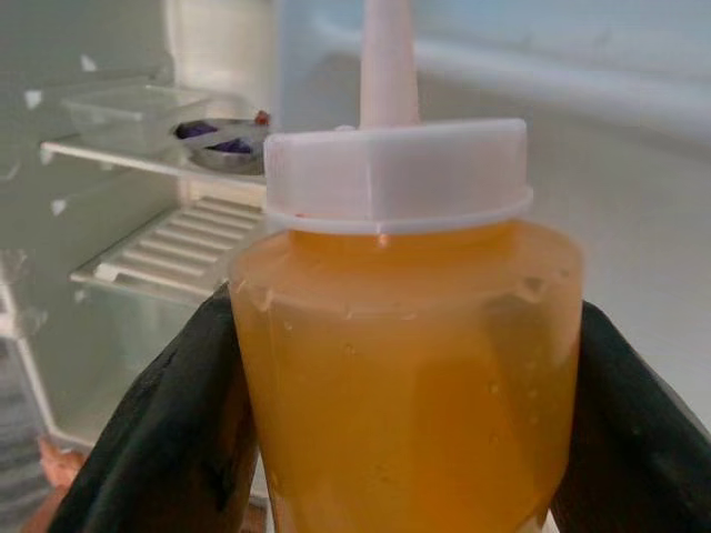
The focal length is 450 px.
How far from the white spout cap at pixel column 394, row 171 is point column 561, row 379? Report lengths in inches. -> 1.5in
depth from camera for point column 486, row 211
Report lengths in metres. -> 0.062m
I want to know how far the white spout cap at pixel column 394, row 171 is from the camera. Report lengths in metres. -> 0.057m
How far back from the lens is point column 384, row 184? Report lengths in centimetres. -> 5.7cm
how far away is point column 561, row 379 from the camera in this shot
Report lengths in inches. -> 2.5in
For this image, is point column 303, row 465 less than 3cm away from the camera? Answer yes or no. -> no
